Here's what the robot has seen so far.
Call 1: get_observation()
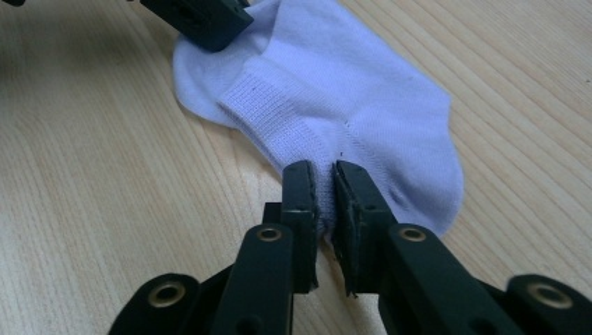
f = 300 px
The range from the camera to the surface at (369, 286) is 7.5 cm.
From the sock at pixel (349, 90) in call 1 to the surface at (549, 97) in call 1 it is 10.5 cm.
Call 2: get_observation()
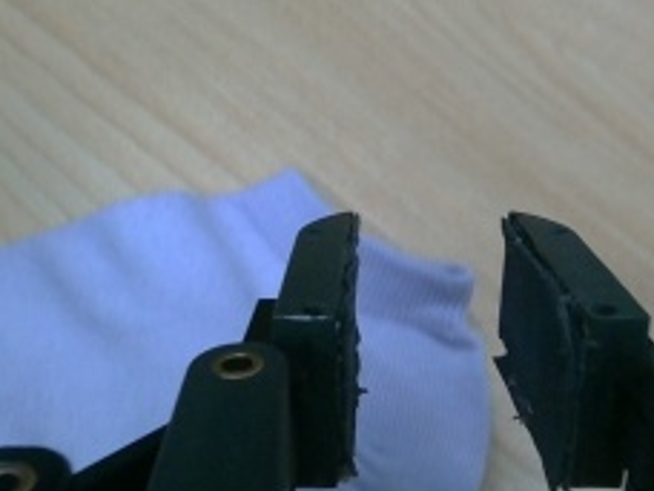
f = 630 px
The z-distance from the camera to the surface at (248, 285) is 15.5 cm.
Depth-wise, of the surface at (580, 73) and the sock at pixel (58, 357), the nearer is the sock at pixel (58, 357).
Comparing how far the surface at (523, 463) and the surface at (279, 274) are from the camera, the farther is the surface at (279, 274).
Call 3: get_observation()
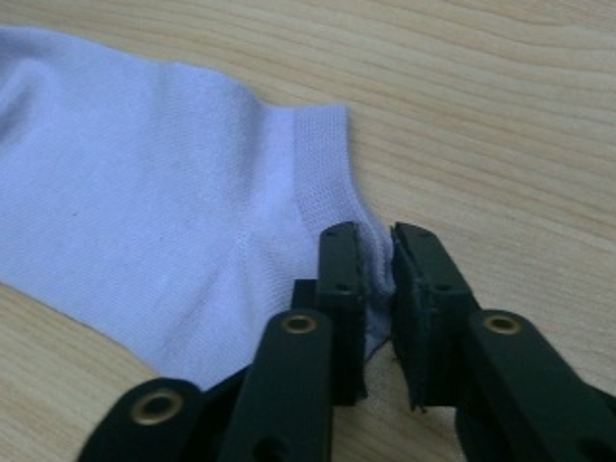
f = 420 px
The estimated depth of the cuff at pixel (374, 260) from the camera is 9.3 cm.
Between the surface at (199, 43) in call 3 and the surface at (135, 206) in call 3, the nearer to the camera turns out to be the surface at (135, 206) in call 3.
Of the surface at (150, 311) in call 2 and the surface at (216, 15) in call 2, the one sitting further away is the surface at (216, 15) in call 2.
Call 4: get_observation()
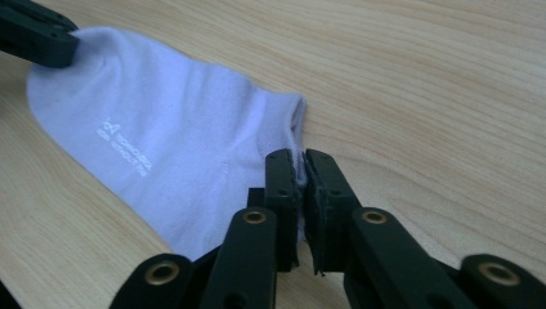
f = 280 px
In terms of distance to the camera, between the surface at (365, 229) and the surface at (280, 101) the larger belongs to the surface at (280, 101).
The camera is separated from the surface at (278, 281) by 11.4 cm.
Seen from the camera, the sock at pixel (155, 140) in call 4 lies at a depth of 12.9 cm.
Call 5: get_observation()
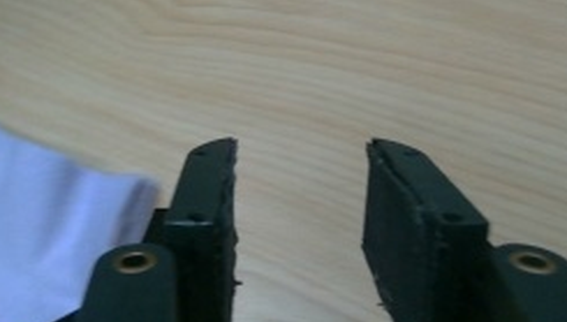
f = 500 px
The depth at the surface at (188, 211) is 7.7 cm.
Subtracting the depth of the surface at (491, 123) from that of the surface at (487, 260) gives -11.0 cm.
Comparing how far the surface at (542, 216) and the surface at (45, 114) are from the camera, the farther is the surface at (45, 114).
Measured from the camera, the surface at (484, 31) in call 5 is 21.2 cm away.
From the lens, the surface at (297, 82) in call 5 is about 20.6 cm away.
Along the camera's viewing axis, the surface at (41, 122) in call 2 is 19.1 cm out.
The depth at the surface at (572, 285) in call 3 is 10.3 cm.
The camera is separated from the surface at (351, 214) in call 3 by 9.8 cm.
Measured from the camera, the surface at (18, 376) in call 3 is 11.4 cm away.
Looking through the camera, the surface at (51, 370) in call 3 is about 11.3 cm away.
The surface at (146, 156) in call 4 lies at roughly 12.6 cm from the camera.
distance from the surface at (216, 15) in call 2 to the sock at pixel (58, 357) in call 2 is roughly 12.0 cm
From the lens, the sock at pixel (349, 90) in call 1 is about 10.5 cm away.
